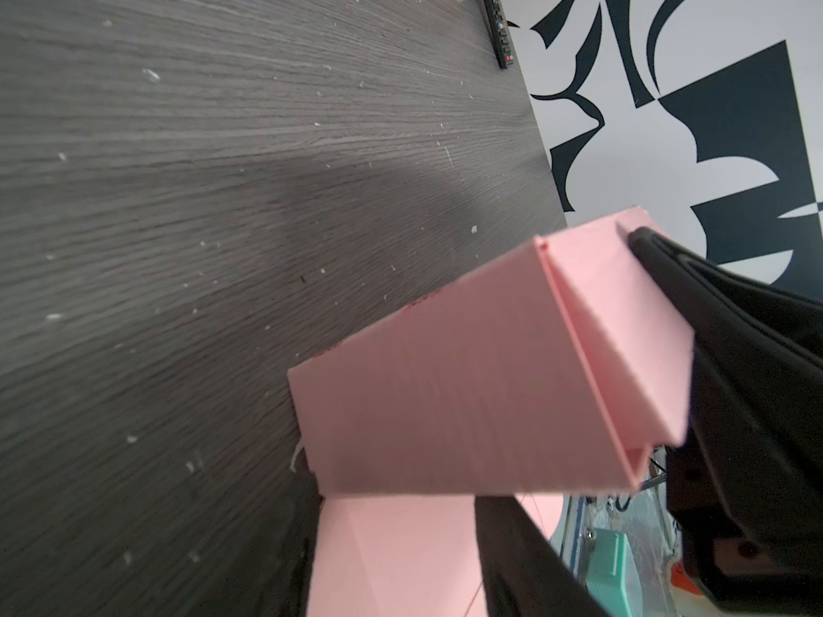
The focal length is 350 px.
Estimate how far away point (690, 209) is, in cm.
54.4
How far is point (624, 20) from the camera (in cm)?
52.6
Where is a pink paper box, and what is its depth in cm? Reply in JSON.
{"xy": [519, 384], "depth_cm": 7.1}
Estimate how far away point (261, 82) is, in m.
0.142
